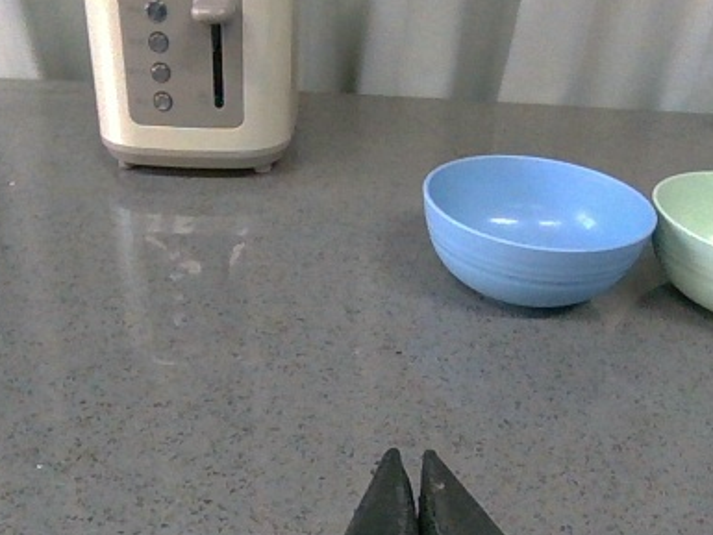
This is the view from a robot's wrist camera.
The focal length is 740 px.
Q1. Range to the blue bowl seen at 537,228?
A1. Around 48.7 centimetres.

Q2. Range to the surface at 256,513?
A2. Around 28.2 centimetres.

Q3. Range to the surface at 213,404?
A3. Around 33.9 centimetres.

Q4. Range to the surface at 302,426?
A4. Around 33.0 centimetres.

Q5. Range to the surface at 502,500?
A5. Around 29.8 centimetres.

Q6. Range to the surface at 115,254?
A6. Around 46.3 centimetres.

